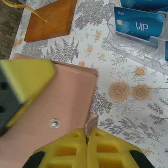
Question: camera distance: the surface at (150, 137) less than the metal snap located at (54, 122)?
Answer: nope

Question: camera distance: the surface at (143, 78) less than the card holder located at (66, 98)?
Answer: nope

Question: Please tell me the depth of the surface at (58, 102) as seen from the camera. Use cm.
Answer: 11.6 cm

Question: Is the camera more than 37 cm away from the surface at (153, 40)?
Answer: nope

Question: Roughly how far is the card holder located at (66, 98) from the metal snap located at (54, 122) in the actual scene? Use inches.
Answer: 0.9 in

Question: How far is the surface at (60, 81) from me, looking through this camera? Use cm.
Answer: 11.5 cm

